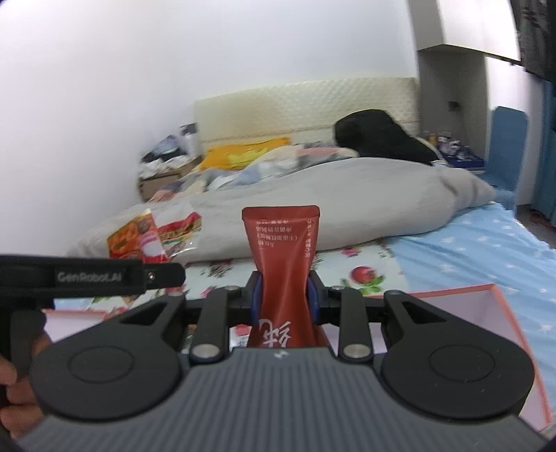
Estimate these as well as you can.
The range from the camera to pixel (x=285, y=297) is 0.4 feet.
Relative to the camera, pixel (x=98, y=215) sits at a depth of 4.6 feet.
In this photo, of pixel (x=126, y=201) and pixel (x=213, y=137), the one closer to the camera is pixel (x=126, y=201).
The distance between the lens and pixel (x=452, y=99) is 5.5 feet.
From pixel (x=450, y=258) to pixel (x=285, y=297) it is 2.1 feet.
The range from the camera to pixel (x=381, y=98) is 5.8 feet.
